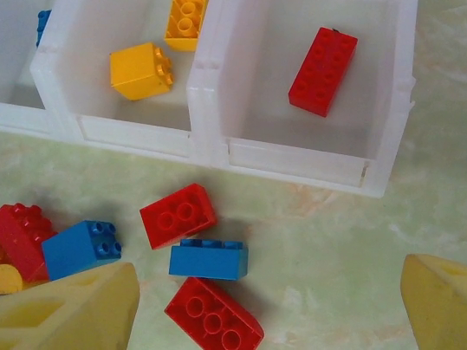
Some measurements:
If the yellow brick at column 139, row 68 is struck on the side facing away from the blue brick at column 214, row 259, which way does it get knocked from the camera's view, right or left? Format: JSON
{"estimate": "right"}

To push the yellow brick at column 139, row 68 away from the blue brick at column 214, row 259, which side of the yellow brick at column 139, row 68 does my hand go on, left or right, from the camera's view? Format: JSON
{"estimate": "right"}

